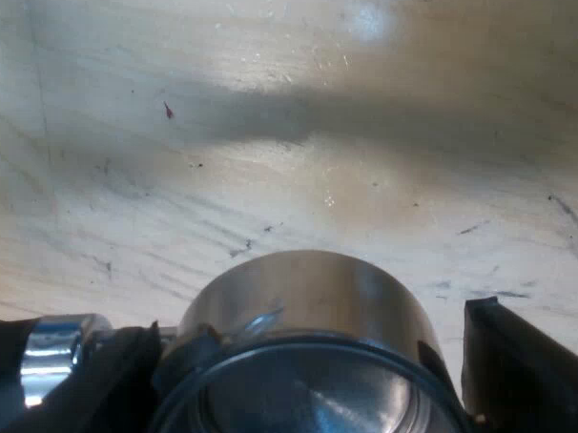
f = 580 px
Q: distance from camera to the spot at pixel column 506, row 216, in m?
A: ~0.213 m
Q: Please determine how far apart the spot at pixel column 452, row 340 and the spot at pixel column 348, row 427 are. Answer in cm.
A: ~13.5 cm
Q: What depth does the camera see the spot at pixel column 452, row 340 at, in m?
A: ~0.240 m
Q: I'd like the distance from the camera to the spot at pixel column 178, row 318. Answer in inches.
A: ~10.5 in
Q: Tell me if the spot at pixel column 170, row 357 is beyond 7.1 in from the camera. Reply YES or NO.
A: NO
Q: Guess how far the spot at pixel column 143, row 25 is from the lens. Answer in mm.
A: ~214 mm
